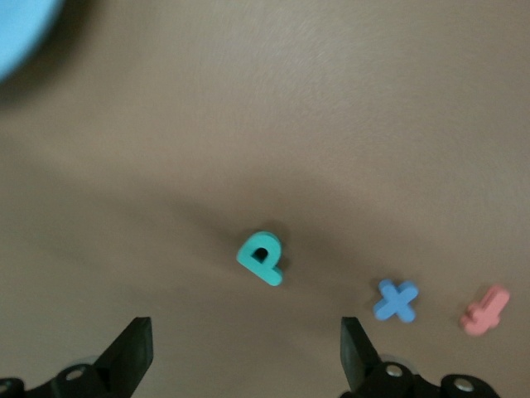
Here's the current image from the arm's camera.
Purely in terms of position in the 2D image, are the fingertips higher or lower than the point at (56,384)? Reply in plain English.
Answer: In the 2D image, the fingertips appear higher than the point at (56,384).
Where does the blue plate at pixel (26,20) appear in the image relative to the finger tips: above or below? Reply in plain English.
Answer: The blue plate at pixel (26,20) appears above the finger tips in the image.
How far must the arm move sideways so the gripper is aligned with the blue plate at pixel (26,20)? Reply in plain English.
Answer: To line the gripper up with the blue plate at pixel (26,20), it needs to move 10.7 cm left.
